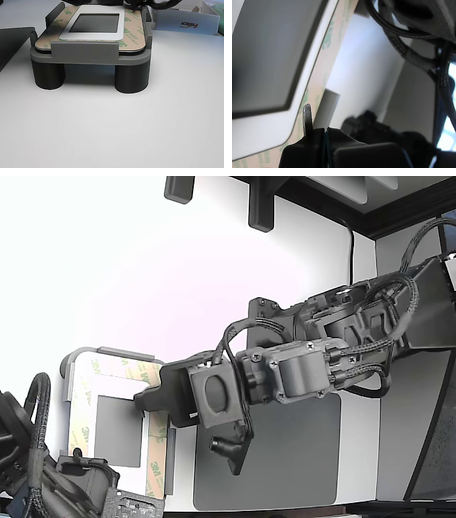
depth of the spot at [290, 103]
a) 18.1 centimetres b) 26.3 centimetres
a

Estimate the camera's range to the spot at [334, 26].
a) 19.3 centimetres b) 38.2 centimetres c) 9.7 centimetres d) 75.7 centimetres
a

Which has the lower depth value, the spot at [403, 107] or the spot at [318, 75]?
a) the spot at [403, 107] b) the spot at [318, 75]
b

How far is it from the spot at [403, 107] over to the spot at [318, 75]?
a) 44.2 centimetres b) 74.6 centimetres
b

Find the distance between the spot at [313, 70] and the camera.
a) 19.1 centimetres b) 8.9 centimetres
a

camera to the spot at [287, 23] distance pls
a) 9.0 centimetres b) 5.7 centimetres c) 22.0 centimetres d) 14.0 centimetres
d

